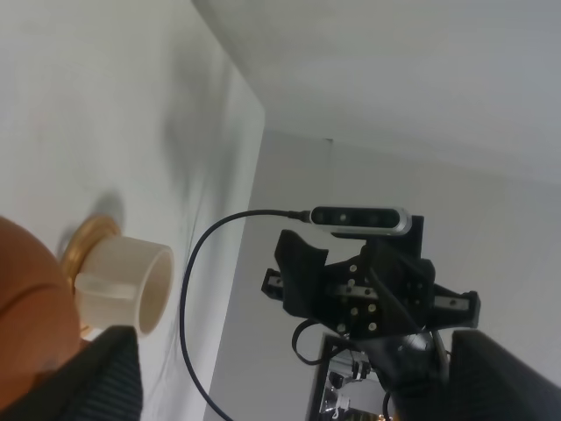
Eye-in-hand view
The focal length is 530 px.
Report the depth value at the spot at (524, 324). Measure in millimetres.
791 millimetres or so.
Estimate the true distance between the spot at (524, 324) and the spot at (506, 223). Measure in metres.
Approximately 0.151 metres.
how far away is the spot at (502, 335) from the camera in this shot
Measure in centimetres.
Approximately 79.2 centimetres.
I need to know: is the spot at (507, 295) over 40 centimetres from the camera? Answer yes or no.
yes
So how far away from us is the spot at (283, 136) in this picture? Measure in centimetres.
85.7 centimetres.
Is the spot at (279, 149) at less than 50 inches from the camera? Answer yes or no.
yes
